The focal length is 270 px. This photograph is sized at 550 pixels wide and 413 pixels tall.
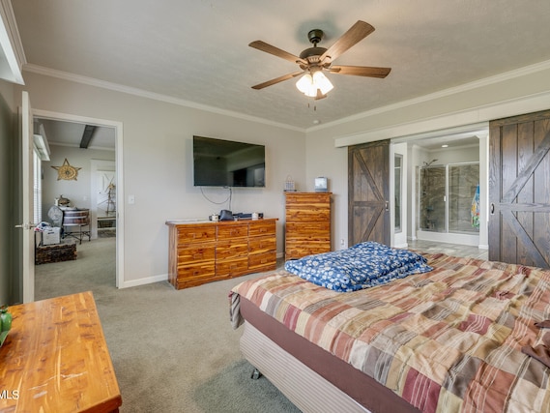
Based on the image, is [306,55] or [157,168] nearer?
[306,55]

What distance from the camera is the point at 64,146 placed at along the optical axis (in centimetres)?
737

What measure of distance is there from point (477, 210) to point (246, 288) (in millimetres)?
6776

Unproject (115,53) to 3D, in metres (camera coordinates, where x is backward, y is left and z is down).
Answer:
(-2.70, 1.57, -1.51)

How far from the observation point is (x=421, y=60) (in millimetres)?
2773

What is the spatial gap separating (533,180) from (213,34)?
3.60 m

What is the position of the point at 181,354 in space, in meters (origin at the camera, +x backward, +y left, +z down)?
(-2.08, 0.72, 1.13)

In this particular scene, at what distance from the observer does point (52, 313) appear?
53.4 inches

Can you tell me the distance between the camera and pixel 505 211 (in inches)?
122

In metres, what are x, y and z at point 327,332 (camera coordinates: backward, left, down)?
(-1.17, -0.23, 0.55)

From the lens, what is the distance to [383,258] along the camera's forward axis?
1.97m

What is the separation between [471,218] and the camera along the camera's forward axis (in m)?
6.55

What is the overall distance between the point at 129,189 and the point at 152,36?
1.95m

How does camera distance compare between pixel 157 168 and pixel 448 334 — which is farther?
pixel 157 168

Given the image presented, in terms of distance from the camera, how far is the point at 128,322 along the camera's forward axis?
262cm

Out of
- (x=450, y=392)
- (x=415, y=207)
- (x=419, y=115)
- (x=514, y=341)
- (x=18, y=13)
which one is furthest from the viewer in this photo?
(x=415, y=207)

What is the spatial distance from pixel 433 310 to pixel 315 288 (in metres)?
0.60

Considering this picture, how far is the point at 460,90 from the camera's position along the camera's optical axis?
338 centimetres

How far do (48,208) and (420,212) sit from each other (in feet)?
32.3

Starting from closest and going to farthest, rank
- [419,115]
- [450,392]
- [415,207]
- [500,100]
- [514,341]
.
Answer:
[450,392]
[514,341]
[500,100]
[419,115]
[415,207]

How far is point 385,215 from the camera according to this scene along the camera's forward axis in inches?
169

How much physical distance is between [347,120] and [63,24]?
3.92m

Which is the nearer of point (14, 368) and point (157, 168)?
point (14, 368)
